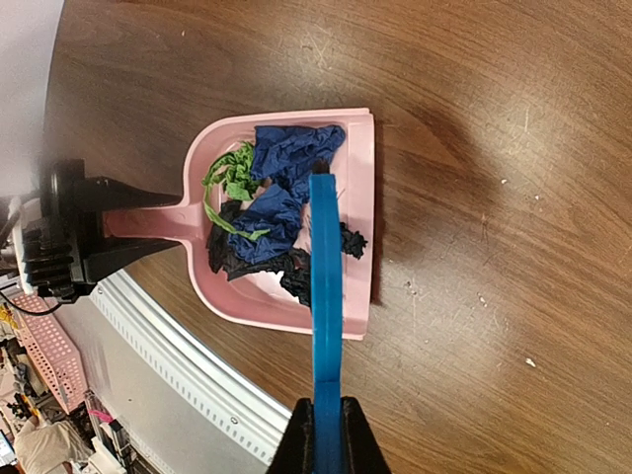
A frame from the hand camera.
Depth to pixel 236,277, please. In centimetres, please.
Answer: Roughly 23.3 centimetres.
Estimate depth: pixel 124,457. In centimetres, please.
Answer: I'd say 66.1 centimetres.
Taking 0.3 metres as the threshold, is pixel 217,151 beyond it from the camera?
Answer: No
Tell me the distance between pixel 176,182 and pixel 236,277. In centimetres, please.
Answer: That's roughly 12.3 centimetres.
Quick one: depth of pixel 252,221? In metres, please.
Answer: I'd estimate 0.214 metres.
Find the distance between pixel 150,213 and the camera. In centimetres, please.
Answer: 22.3 centimetres from the camera.
